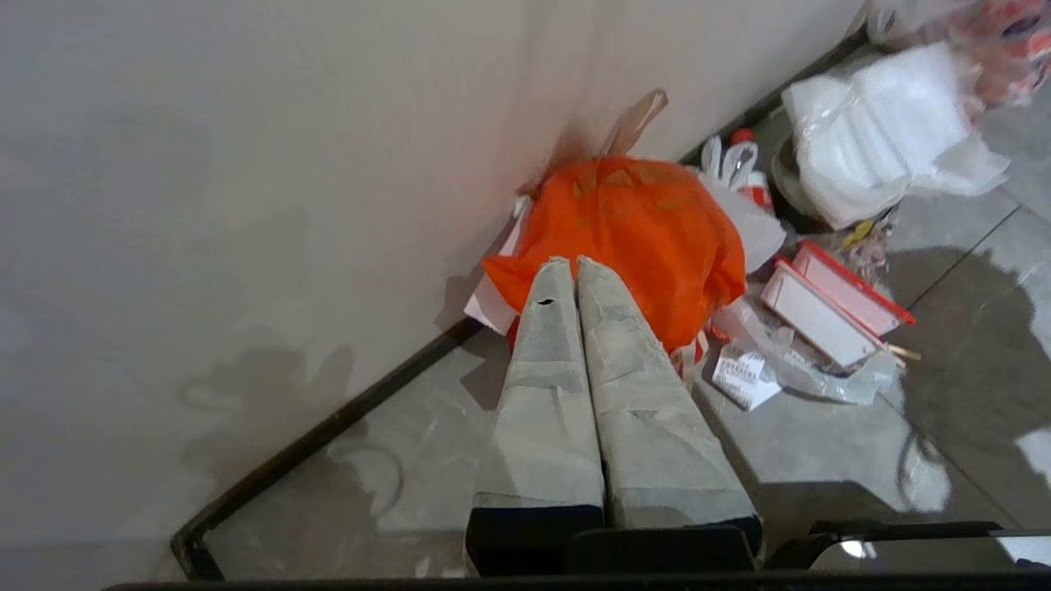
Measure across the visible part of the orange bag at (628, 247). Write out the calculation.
Real size ≈ 20.0 cm
Edge pixels: (561, 169), (700, 329)
Size in pixels = √((700 - 561)² + (329 - 169)²) = 212 px
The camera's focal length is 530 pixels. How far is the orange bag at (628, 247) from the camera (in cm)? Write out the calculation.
Distance = focal length × real size / size in pixels = 530 × 20.0 / 212 = 50.0 cm
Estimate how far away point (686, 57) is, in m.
0.574
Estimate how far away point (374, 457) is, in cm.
70.3
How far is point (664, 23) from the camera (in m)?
0.494
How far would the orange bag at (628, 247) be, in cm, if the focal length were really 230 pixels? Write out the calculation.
Distance = focal length × real size / size in pixels = 230 × 20.0 / 212 = 21.7 cm
